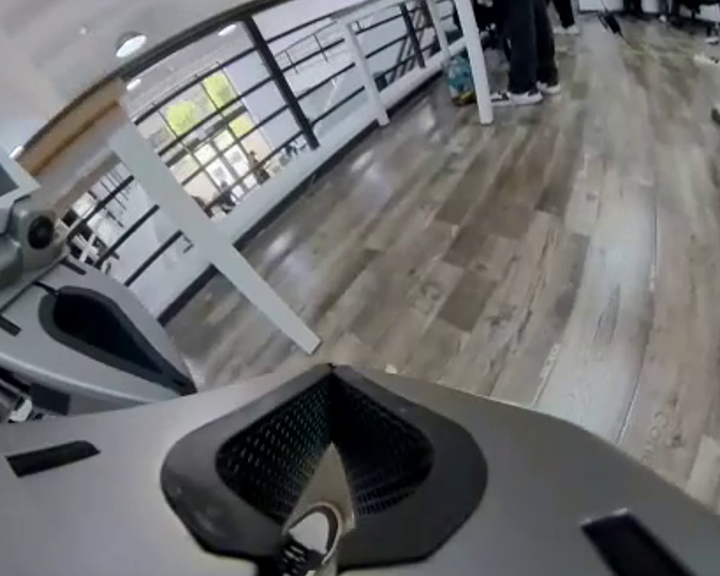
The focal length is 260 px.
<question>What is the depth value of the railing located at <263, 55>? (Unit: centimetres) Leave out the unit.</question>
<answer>95.0</answer>
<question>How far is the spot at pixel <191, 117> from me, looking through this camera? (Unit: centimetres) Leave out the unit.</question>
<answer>92.8</answer>
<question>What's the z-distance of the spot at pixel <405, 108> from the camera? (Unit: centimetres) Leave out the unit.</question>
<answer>157.0</answer>
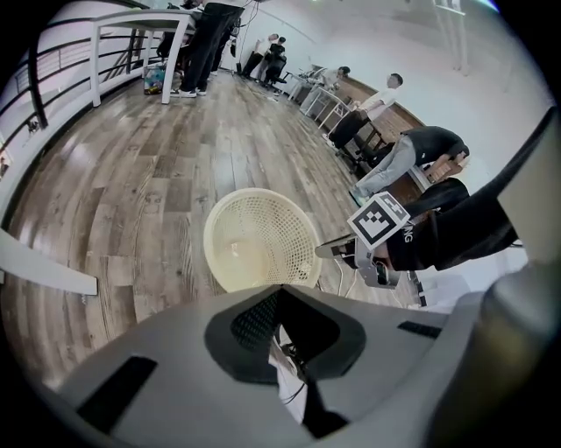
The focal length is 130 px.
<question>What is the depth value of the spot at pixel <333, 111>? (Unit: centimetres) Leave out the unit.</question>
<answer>211.8</answer>
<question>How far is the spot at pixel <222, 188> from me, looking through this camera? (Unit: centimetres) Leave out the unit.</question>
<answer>57.6</answer>
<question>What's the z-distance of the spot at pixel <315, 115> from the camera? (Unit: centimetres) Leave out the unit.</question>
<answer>282.8</answer>
